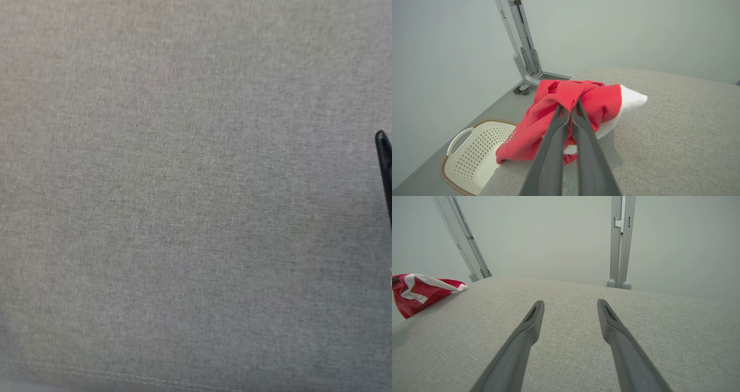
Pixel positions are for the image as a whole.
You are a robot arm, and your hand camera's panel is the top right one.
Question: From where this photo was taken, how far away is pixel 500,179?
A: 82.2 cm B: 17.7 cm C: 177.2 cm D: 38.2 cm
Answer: B

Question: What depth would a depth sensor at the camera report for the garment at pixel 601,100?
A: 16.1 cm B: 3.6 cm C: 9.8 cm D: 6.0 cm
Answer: C

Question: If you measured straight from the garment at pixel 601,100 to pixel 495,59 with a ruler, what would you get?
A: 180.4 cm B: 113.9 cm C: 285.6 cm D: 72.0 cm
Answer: D

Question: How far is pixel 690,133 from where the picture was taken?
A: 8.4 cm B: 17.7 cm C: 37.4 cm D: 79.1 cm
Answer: B

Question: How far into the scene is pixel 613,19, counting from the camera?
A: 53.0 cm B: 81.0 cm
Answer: A

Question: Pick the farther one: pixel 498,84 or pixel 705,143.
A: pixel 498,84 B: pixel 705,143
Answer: A

